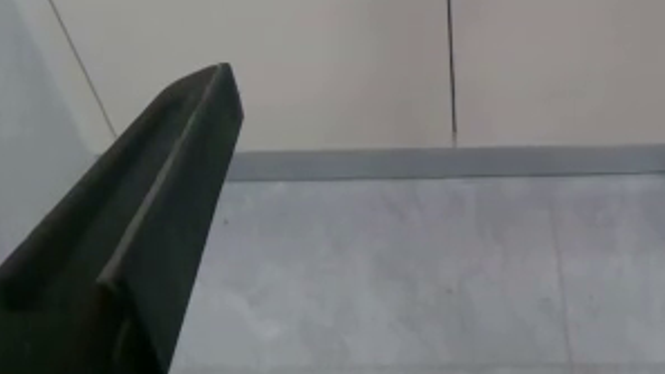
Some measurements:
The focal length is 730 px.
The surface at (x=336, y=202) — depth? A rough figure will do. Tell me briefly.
Depth: 104 cm.

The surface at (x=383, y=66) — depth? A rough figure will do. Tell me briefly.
Depth: 83 cm.

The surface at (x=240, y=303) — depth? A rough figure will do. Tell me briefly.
Depth: 97 cm.

